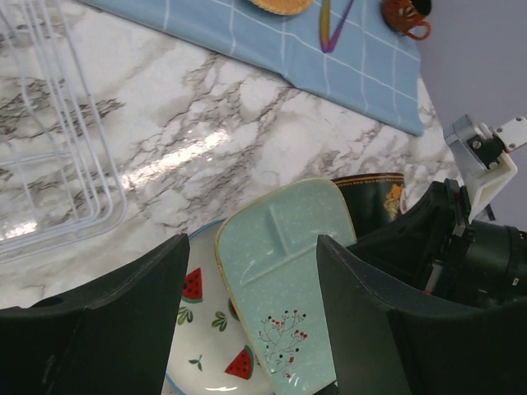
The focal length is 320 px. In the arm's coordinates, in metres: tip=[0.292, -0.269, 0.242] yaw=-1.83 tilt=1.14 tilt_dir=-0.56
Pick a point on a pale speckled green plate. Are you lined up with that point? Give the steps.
Pale speckled green plate: pixel (266, 243)
Going straight down, the gripper lands at: (146, 251)
Gap right in the image ≈ 0.088 m
Gap up in the image ≈ 0.007 m
Image right, in the arm's axes = (cos(yaw), sin(yaw)) = (cos(-1.83), sin(-1.83)) = (-0.256, -0.967)
Image up, in the arm's axes = (-sin(yaw), cos(yaw)) = (0.967, -0.256)
Move = gap right × image right + gap up × image up = 0.088 × (-0.256, -0.967) + 0.007 × (0.967, -0.256) = (-0.016, -0.087) m
Target = tip + move = (0.292, -0.269) + (-0.016, -0.087) = (0.276, -0.356) m
Length of the move = √((-0.016)² + (-0.087)²) = 0.088 m
Lined up (within 0.02 m)? 0.088 ≥ 0.02, so no
